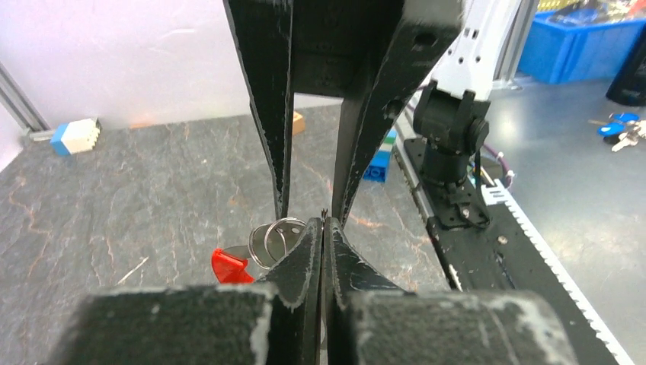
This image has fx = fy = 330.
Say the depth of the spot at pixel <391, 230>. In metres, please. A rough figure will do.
0.44 metres

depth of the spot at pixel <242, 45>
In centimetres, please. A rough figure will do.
11 centimetres

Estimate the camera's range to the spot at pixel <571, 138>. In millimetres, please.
558 millimetres

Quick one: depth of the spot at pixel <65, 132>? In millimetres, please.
618 millimetres

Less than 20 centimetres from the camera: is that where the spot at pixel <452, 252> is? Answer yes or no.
no

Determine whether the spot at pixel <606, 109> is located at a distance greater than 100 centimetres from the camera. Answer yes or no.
no

